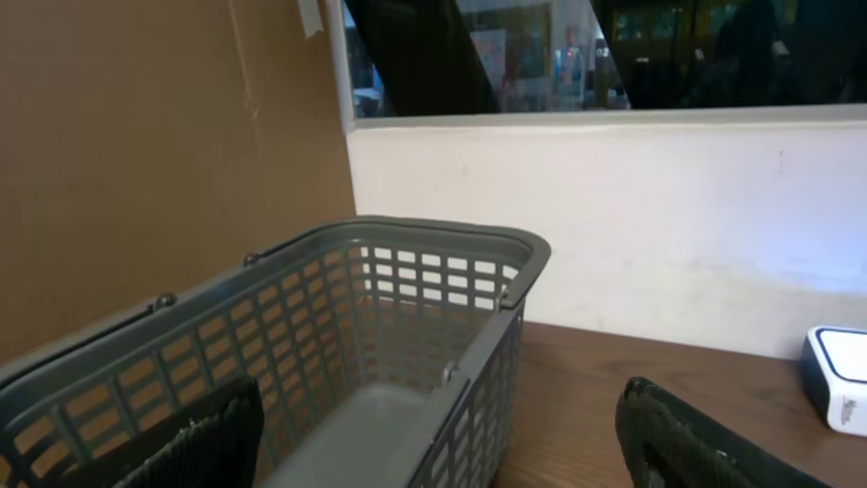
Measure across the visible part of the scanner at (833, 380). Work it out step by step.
True size ≈ 13.8 cm
Opposite edges: (833, 327), (833, 429)
Size in the image = 429 - 327 = 102 px
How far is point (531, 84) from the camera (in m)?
0.71
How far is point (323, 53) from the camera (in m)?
0.76
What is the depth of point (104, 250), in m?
0.47
